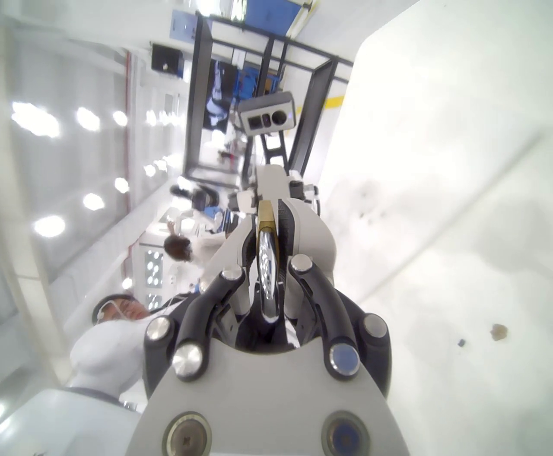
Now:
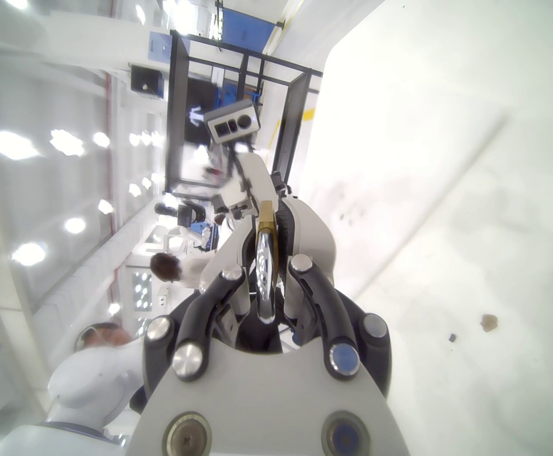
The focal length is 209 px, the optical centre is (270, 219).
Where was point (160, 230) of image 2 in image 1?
[174, 212]
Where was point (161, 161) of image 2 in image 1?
[178, 143]
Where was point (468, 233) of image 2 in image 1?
[489, 246]
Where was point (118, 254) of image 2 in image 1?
[132, 232]
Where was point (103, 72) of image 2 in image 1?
[124, 50]
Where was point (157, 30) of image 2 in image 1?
[179, 8]
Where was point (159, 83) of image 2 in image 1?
[179, 63]
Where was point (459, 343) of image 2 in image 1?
[468, 349]
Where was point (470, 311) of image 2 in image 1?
[483, 319]
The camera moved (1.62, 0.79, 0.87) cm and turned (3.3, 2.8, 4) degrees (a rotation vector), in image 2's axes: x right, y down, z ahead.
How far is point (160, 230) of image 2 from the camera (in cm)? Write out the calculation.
Match in image 1: (174, 212)
Lens distortion: small
With the camera's turn undone = (174, 212) rotated by (-3.3, -2.8, -4) degrees = (161, 231)
Parallax in x = 161 − 160 = 1 px, too small to triangulate
Depth by eye ≈ 518.7 cm
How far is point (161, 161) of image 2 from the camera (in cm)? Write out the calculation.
Match in image 1: (178, 143)
Lens distortion: small
With the camera's turn undone = (178, 143) rotated by (-3.3, -2.8, -4) degrees = (163, 162)
Parallax in x = 163 − 161 = 2 px, too small to triangulate
Depth by eye ≈ 506.1 cm
